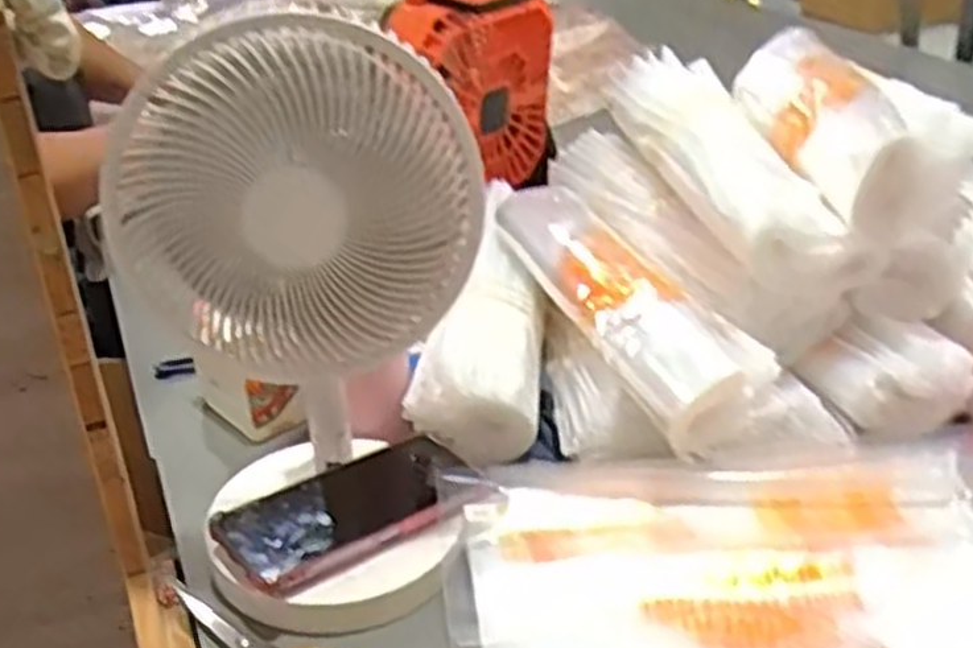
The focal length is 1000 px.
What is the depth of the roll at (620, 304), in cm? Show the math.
Edge pixels: (527, 188), (727, 436)
Real size ≈ 22.9 cm
Size in the image = sqrt((727 - 527)^2 + (436 - 188)^2) = 319 px
Depth = focal length * real size / size in the image = 1000 * 22.9 / 319 = 71.8 cm
